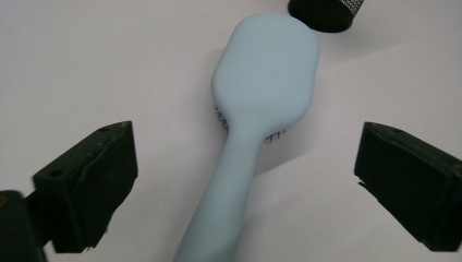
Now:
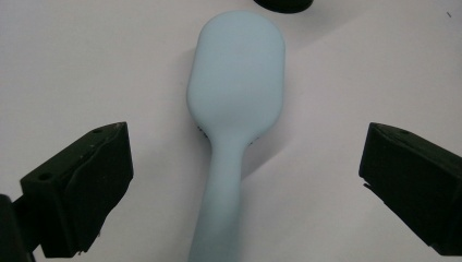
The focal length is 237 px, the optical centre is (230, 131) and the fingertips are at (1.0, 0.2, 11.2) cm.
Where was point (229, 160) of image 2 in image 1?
[245, 146]
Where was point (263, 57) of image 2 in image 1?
[296, 55]
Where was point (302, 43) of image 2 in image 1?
[338, 59]
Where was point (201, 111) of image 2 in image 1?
[224, 97]
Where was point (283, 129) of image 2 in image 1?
[307, 136]
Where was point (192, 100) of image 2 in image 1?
[216, 86]
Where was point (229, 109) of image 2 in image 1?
[253, 97]
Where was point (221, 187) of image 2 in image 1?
[232, 171]
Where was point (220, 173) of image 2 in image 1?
[233, 156]
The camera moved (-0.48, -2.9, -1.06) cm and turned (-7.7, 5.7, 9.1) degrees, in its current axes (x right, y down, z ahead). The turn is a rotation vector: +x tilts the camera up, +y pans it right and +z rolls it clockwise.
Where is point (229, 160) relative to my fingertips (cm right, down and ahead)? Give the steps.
Match in image 1: (245, 146)
Lens distortion: small
Without the rotation = (245, 146) rotated by (7.7, -5.7, -9.1) degrees = (221, 114)
Parallax in y = 114 - 160 = -46 px
Pixels from centre = 114 - 131 = -17 px
Depth = (focal length * move down - pixels from centre * move ahead) / parallax = (237 * (-2.9) - (-17) * (-1.06)) / (-46) = (-687.3 - 18.02) / (-46) = -705.32 / (-46) = 15.3 cm
Right of the camera = (x - centre x) * depth / focal length = (229 - 230) * 15.3 / 237 = -0.1 cm
Down from the camera = (y - centre y) * depth / focal length = (160 - 131) * 15.3 / 237 = 1.9 cm
From the fingertips = (right, down, depth) - fingertips = (-0.1, 1.9, 15.3) - (1.0, 0.2, 11.2) = (-1.1, 1.7, 4.1) cm
If I closed now, would that point be between the fingertips? no
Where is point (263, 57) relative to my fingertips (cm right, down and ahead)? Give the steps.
Match in image 1: (296, 55)
Lens distortion: small
Without the rotation = (296, 55) rotated by (7.7, -5.7, -9.1) degrees = (258, 12)
Parallax in y = 12 - 57 = -45 px
Pixels from centre = 12 - 131 = -119 px
Depth = (focal length * move down - pixels from centre * move ahead) / parallax = (237 * (-2.9) - (-119) * (-1.06)) / (-45) = (-687.3 - 126.14) / (-45) = -813.44 / (-45) = 18.1 cm
Right of the camera = (x - centre x) * depth / focal length = (263 - 230) * 18.1 / 237 = 2.5 cm
Down from the camera = (y - centre y) * depth / focal length = (57 - 131) * 18.1 / 237 = -5.7 cm
From the fingertips = (right, down, depth) - fingertips = (2.5, -5.7, 18.1) - (1.0, 0.2, 11.2) = (1.5, -5.9, 6.9) cm
If I closed now, would that point be between the fingertips? no
